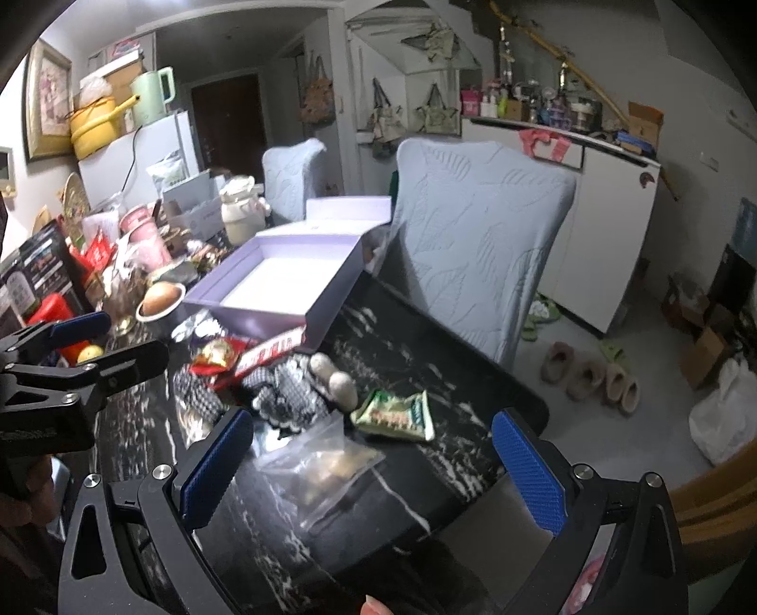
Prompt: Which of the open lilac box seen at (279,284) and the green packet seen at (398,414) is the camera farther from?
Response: The open lilac box is the more distant one.

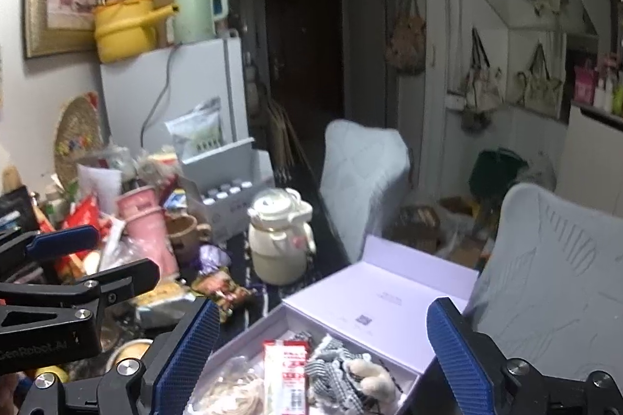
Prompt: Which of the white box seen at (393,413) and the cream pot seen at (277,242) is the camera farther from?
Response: The cream pot is the more distant one.

